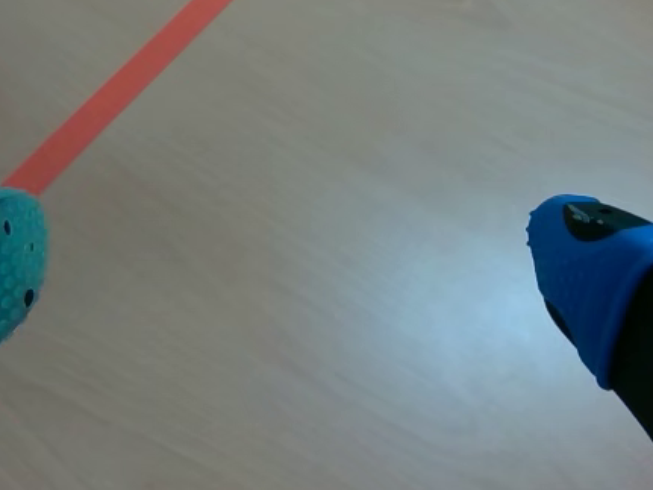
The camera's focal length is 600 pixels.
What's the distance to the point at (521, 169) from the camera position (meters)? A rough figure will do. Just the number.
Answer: 0.33
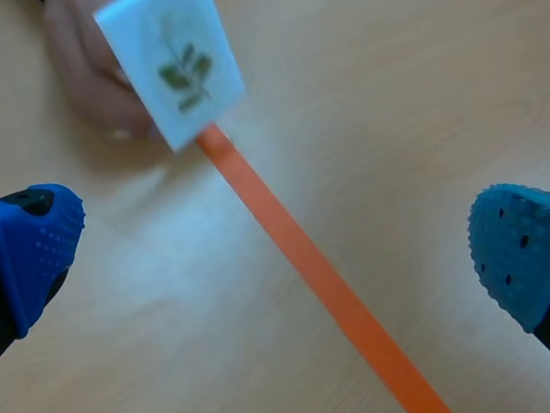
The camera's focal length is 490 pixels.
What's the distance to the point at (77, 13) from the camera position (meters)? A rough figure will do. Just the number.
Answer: 0.27
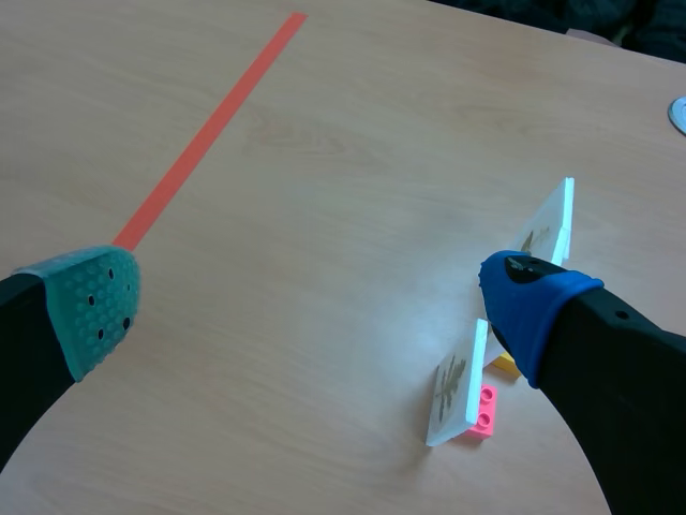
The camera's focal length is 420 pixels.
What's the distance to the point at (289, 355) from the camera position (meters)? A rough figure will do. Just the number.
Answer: 0.31
